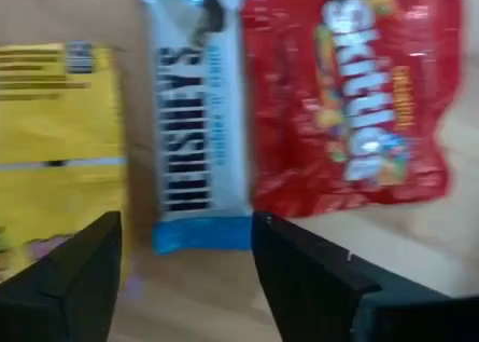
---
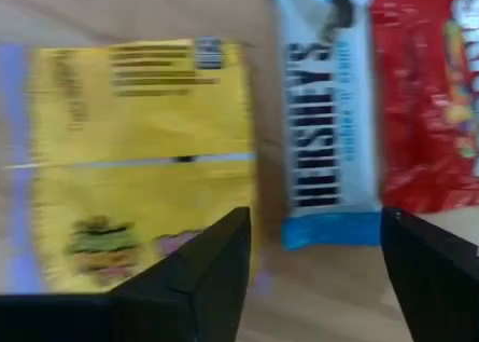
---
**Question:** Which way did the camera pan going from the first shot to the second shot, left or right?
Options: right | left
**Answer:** left

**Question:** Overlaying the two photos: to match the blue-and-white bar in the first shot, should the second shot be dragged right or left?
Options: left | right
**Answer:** left

